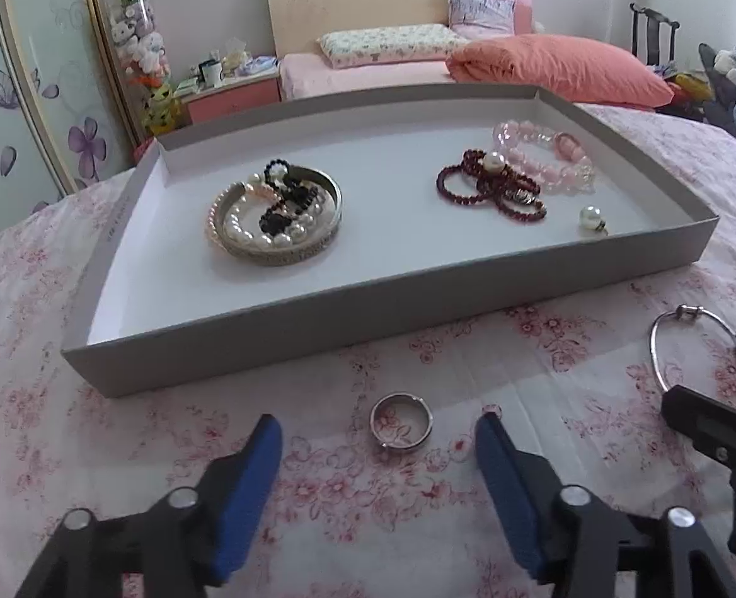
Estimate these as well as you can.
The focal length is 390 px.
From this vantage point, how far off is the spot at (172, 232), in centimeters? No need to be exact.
The camera is 21 centimeters from the spot at (172, 232).

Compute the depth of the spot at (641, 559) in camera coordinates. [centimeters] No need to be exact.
5 centimeters, roughly.

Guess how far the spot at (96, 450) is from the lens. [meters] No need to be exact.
About 0.12 meters from the camera.

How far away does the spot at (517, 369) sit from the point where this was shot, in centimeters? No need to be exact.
It's 14 centimeters away.

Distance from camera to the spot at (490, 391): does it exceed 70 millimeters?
yes

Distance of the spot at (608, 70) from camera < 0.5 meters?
no

